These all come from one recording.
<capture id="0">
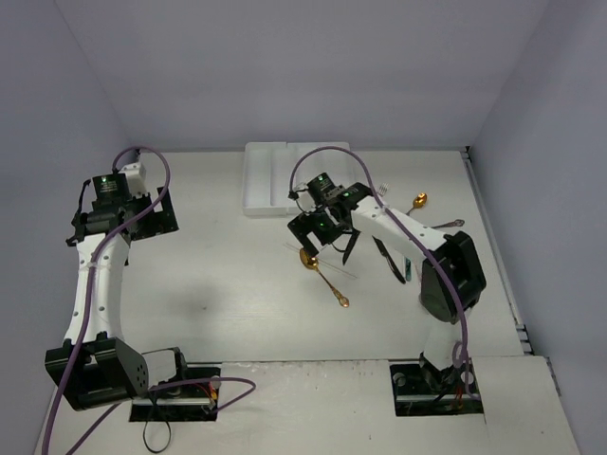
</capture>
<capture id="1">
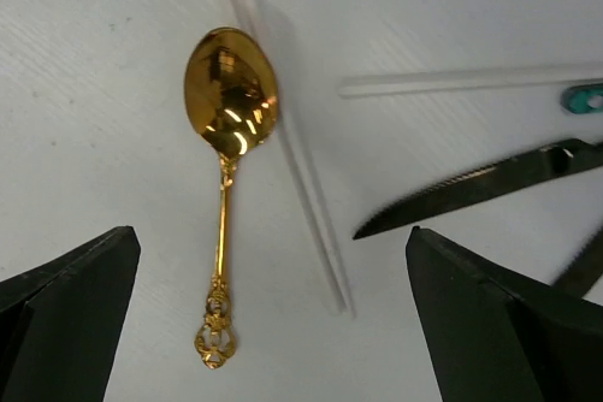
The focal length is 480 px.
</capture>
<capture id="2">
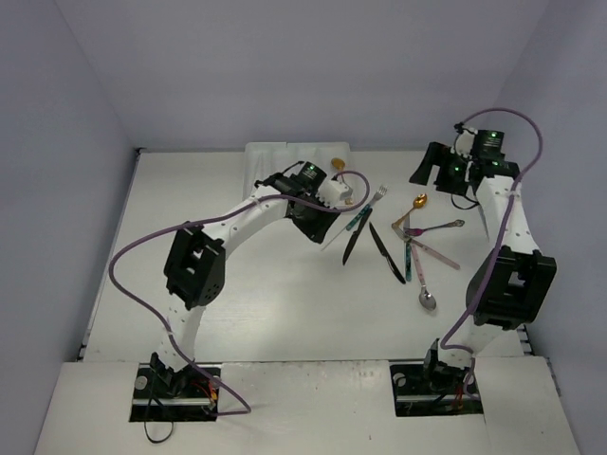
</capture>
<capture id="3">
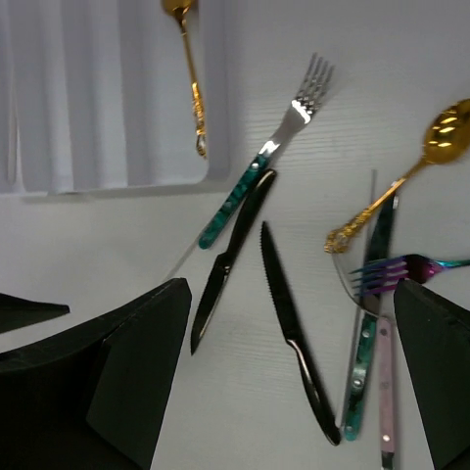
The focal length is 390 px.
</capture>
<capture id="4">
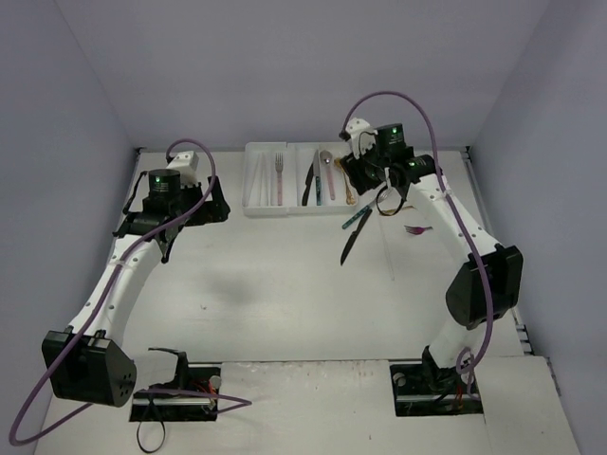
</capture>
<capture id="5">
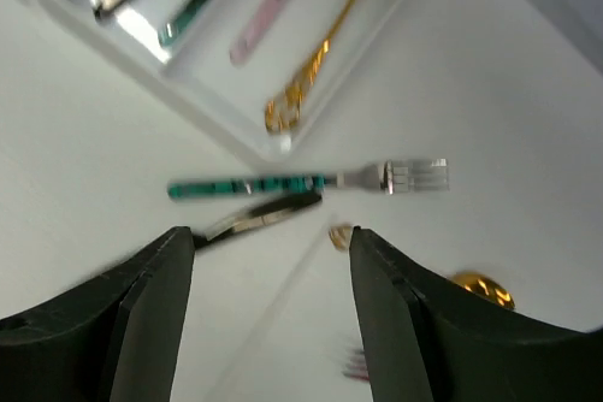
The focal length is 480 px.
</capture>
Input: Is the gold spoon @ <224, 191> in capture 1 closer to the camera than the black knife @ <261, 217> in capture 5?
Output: yes
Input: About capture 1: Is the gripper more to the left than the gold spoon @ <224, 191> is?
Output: no
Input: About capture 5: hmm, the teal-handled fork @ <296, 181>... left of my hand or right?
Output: right
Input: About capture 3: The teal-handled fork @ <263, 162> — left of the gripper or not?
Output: yes
